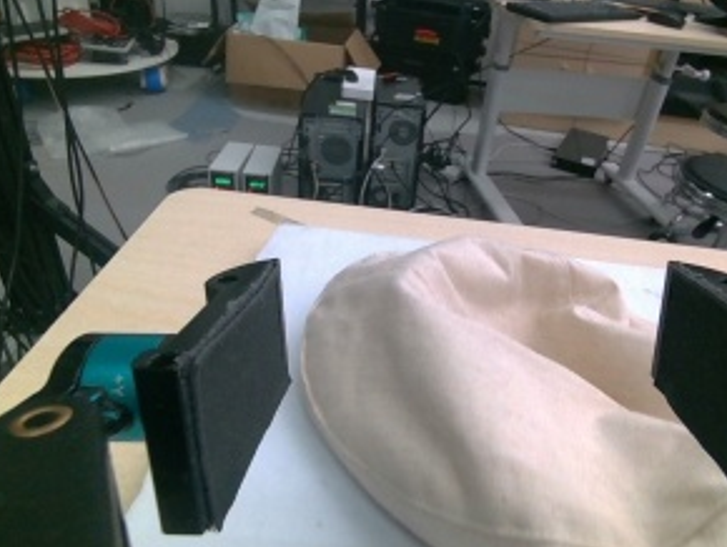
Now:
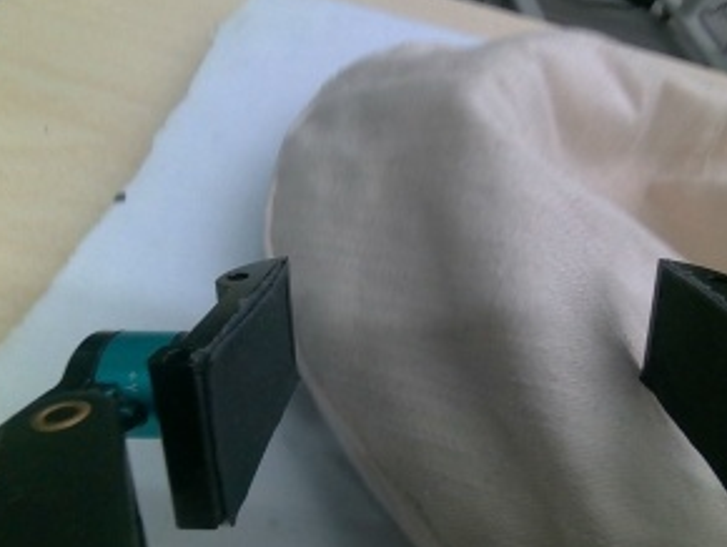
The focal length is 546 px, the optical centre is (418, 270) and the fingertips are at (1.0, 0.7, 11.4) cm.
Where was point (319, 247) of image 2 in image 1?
[332, 368]
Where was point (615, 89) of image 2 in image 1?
[492, 264]
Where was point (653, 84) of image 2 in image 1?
[514, 259]
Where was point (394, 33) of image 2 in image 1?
[368, 245]
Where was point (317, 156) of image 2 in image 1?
[327, 322]
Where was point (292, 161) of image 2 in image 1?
[313, 327]
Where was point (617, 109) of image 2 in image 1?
[495, 275]
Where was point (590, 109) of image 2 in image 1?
[476, 278]
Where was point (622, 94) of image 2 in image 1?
[497, 266]
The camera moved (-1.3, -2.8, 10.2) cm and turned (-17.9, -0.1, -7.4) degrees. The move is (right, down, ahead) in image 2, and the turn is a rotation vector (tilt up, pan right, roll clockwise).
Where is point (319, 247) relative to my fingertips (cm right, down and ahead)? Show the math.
In image 1: (332, 368)
Lens distortion: small
With the camera's turn undone = (332, 368) rotated by (17.9, 0.1, 7.4) degrees = (332, 185)
Shift in y = 185 − 247 = -62 px
Pixels from centre = 185 − 270 = -85 px
Depth = (focal length × move down − pixels from centre × move ahead) / shift = (546 × (-2.8) − (-85) × 10.2) / (-62) = (-1528.8 − (-867)) / (-62) = -661.8 / (-62) = 10.7 cm
Right of the camera = (x − centre x) × depth / focal length = (319 − 418) × 10.7 / 546 = -1.9 cm
Down from the camera = (y − centre y) × depth / focal length = (247 − 270) × 10.7 / 546 = -0.5 cm
Offset = (right, down, depth) − fingertips = (-1.9, -0.5, 10.7) − (1.0, 0.7, 11.4) = (-2.9, -1.2, -0.7) cm
Between the fingers? maybe
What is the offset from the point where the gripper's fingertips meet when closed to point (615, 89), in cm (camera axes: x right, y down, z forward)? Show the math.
In image 1: (492, 264)
Lens distortion: small
With the camera's turn undone = (492, 264) rotated by (17.9, 0.1, 7.4) degrees = (508, 98)
Shift in x = 508 − 615 = -107 px
Pixels from centre = 508 − 418 = 90 px
Depth = (focal length × move right − pixels from centre × move ahead) / shift = (546 × (-1.3) − 90 × 10.2) / (-107) = (-709.8 − 918) / (-107) = -1627.8 / (-107) = 15.2 cm
Right of the camera = (x − centre x) × depth / focal length = (615 − 418) × 15.2 / 546 = 5.5 cm
Down from the camera = (y − centre y) × depth / focal length = (89 − 270) × 15.2 / 546 = -5.0 cm
Offset = (right, down, depth) − fingertips = (5.5, -5.0, 15.2) − (1.0, 0.7, 11.4) = (4.5, -5.7, 3.8) cm
Between the fingers? no
